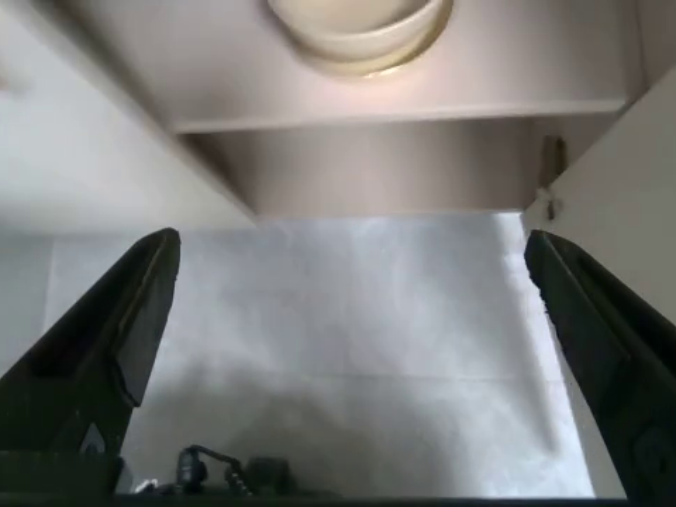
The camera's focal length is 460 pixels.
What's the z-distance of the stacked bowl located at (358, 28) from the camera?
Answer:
354 millimetres
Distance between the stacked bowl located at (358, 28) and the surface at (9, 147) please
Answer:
312 millimetres
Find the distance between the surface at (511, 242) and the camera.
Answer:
749 millimetres
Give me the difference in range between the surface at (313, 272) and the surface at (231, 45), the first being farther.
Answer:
359 millimetres
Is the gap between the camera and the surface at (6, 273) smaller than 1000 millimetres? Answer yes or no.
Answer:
yes
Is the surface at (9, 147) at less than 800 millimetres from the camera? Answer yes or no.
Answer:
yes
